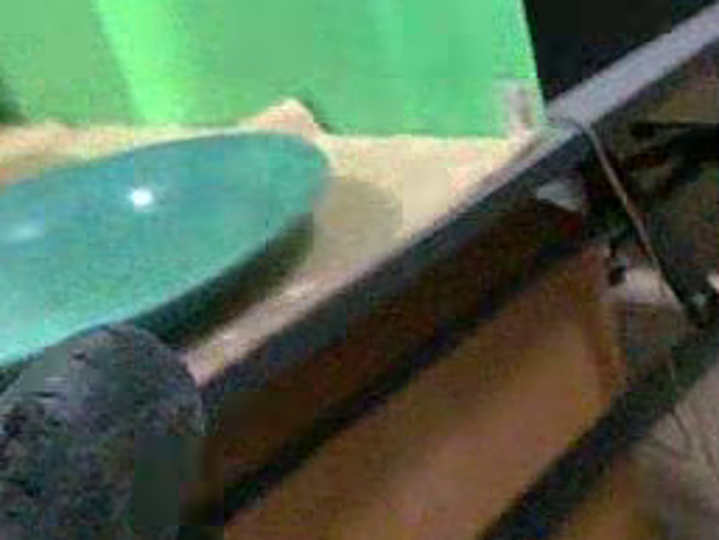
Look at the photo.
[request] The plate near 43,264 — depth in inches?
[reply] ~20.9 inches
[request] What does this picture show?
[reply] A blurry close view of a teal, plate-like round object near the dark edge of a light tabletop, with a bright green panel behind it and a dark rounded shape in the lower left corner.
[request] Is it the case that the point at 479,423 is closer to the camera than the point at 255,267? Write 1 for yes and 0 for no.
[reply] 0
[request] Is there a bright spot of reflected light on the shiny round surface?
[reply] Yes, there is
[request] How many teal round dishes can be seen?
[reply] One
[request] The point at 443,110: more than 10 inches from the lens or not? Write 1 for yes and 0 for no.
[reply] 1
